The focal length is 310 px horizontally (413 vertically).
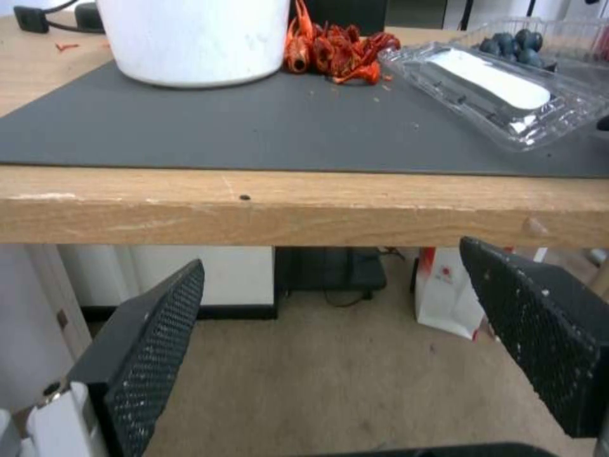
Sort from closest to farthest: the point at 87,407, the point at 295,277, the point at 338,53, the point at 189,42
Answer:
the point at 87,407 < the point at 189,42 < the point at 338,53 < the point at 295,277

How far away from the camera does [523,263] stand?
0.092m

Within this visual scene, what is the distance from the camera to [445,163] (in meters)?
0.209

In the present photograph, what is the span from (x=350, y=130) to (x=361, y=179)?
0.064 metres

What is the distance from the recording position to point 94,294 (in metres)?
1.056

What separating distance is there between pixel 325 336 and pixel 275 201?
3.221 feet

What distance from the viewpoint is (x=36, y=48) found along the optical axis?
0.421m

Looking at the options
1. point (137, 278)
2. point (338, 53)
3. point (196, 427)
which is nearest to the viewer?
point (338, 53)

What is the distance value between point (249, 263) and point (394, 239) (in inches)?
35.77

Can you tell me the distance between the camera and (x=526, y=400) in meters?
0.968

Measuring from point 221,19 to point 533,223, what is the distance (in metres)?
0.270

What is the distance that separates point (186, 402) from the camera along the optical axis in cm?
92.7

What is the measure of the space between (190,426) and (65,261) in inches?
22.13

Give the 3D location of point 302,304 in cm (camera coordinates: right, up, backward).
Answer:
(-0.7, -21.3, -120.3)

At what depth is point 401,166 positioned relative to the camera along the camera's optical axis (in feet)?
0.669

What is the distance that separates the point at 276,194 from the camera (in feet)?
0.585

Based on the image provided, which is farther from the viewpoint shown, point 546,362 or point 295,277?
point 295,277

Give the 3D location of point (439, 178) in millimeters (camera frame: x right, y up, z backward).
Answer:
(87, 26, -198)

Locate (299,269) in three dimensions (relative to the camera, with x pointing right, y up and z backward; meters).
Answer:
(-0.019, -0.113, -1.232)

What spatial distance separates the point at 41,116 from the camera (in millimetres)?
240

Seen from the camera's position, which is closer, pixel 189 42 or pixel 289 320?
pixel 189 42

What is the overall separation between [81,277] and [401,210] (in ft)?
3.823

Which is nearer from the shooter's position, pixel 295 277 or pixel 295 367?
pixel 295 367
